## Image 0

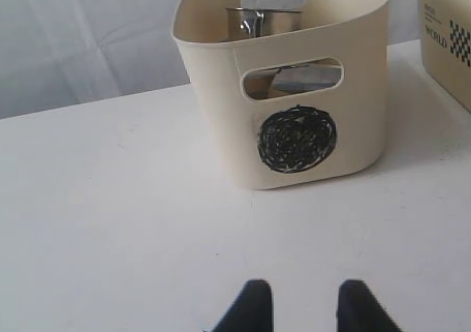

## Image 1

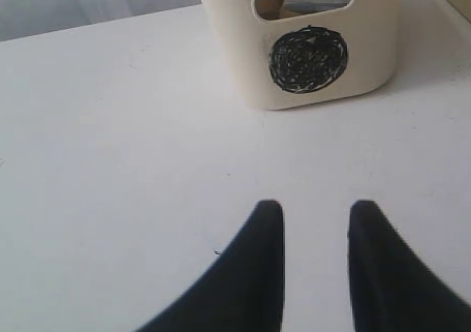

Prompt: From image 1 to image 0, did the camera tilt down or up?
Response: up

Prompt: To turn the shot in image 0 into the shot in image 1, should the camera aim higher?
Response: no

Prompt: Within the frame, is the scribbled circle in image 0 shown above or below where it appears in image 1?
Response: below

